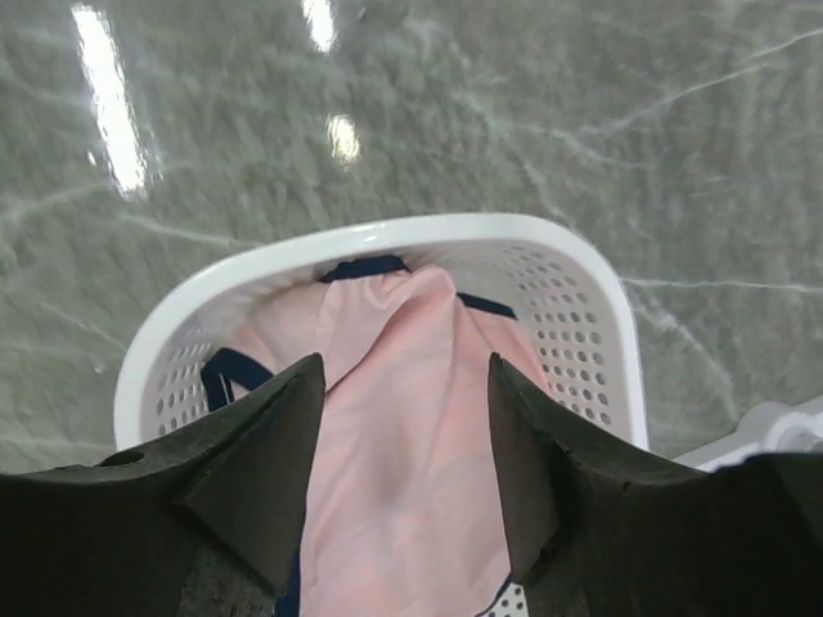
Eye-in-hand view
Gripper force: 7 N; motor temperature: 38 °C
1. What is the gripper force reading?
7 N
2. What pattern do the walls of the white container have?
Rows of small round holes
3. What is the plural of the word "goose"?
Geese
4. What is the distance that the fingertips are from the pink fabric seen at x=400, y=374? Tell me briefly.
Estimated at 13.1 cm.
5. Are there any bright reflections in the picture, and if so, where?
Yes, bright light reflects off the shiny surface near the top left.
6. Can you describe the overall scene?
A white perforated basket sits on a shiny grey surface with pale veins. Inside it is pink cloth with dark navy parts, and two dark gripper fingers reach in from the bottom of the view.
